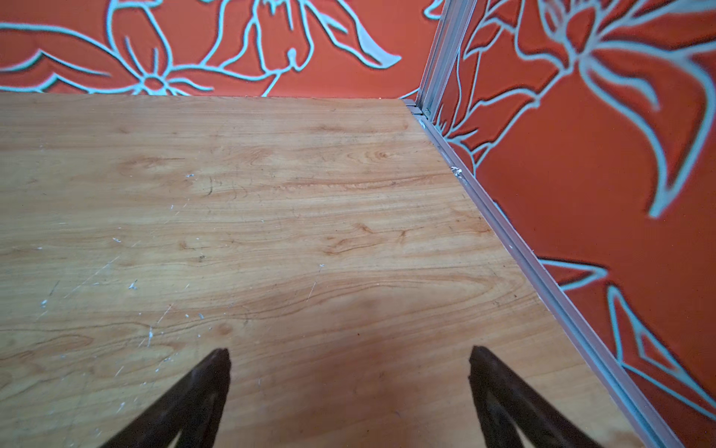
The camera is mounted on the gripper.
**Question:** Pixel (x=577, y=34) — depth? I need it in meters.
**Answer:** 0.258 metres

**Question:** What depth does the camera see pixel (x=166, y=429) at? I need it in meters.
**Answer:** 0.064 metres

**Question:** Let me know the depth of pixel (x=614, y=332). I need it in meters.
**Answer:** 0.249 metres

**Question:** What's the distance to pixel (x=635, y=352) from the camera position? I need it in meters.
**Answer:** 0.235 metres

